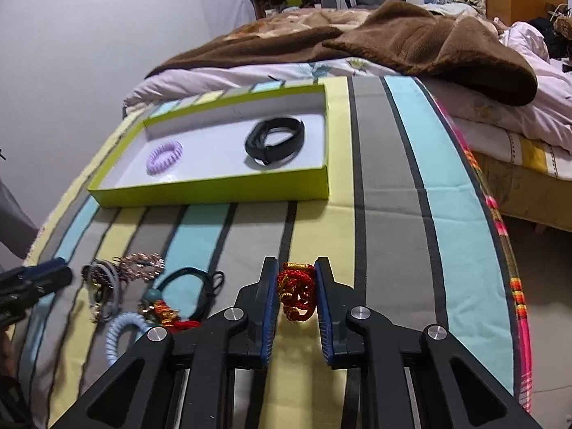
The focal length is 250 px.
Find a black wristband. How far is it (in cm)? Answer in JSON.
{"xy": [258, 150], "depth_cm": 22.5}
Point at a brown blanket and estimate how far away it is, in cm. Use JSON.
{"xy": [403, 38], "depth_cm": 47.0}
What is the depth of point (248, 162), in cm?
24.3
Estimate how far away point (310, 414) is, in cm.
9.8
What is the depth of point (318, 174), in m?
0.18
